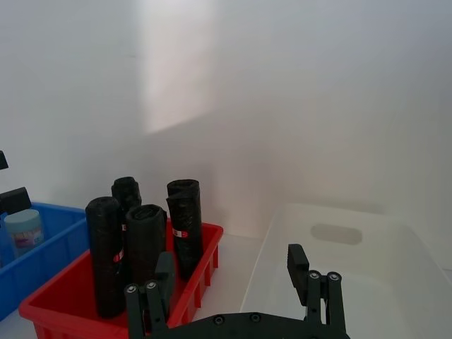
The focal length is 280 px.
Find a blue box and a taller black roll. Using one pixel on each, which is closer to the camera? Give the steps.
Blue box: pixel (24, 273), depth ~ 38.6 cm
Taller black roll: pixel (146, 219), depth ~ 30.9 cm
Comparison: 30.9 < 38.6
Closer: taller black roll
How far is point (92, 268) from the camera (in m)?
0.350
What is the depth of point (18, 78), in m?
0.613
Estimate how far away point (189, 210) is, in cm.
40.2
